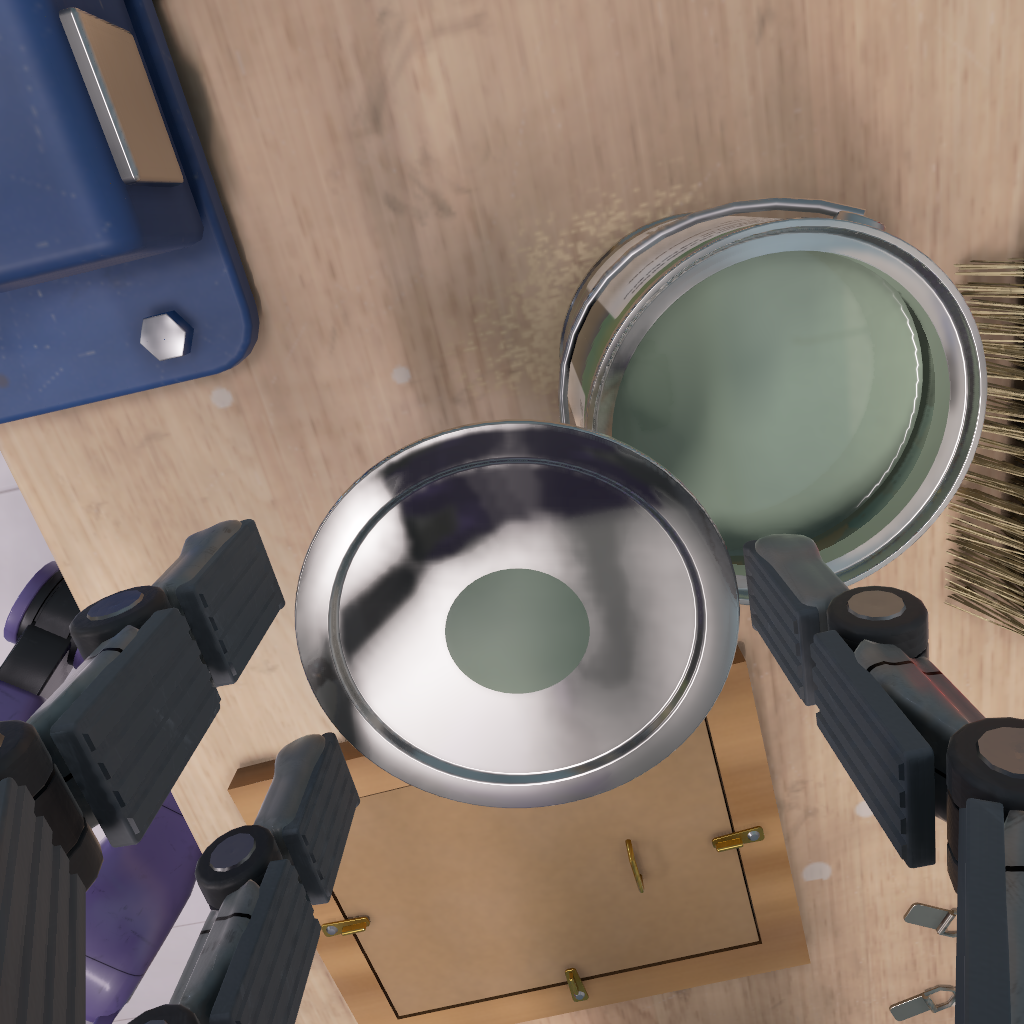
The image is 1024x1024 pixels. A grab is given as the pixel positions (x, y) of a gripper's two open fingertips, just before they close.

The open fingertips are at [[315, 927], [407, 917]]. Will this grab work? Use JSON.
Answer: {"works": false, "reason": "slips"}

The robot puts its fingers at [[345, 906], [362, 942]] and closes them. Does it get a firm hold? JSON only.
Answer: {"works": true}

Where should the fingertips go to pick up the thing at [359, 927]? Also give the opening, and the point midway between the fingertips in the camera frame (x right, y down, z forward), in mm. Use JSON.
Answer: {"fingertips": [[338, 892], [366, 956]], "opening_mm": 46, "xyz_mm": [-82, 211, 389]}

